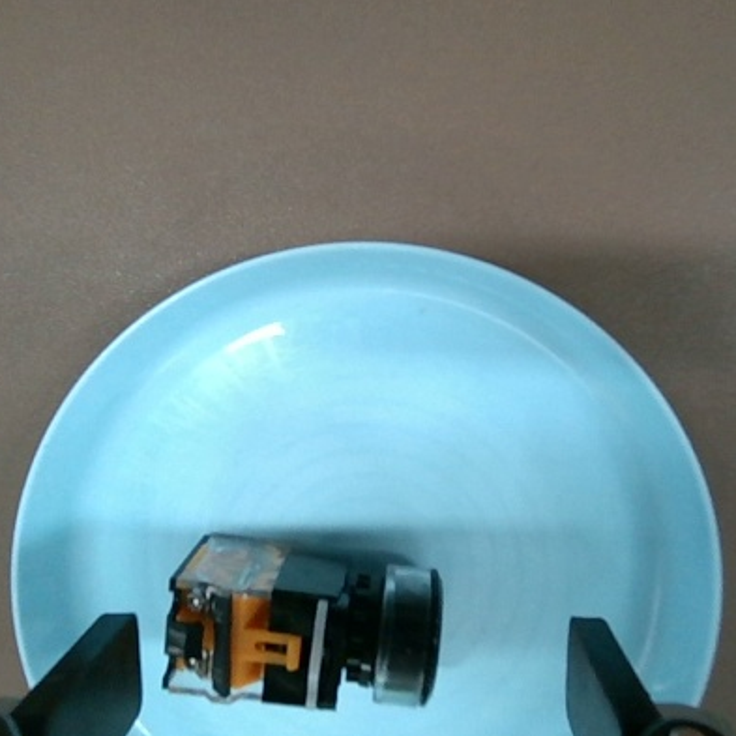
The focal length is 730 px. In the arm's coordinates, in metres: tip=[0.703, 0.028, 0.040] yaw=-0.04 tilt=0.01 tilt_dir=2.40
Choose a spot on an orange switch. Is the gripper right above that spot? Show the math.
Orange switch: pixel (302, 622)
Going straight down, the gripper lands at: (356, 635)
Error right in the picture ≈ -0.013 m
Error up in the picture ≈ 0.004 m
Picture right, in the arm's axes = (cos(yaw), sin(yaw)) = (cos(-0.04), sin(-0.04)) = (0.999, -0.040)
Picture up, in the arm's axes = (-sin(yaw), cos(yaw)) = (0.040, 0.999)
Move = error right · picture right + error up · picture up = -0.013 · (0.999, -0.040) + 0.004 · (0.040, 0.999) = (-0.013, 0.005) m
New position = tip + move = (0.703, 0.028) + (-0.013, 0.005) = (0.690, 0.033) m
Distance to move = √((-0.013)² + 0.005²) = 0.014 m
Lined up (within 0.02 m)? 0.014 < 0.02, so yes
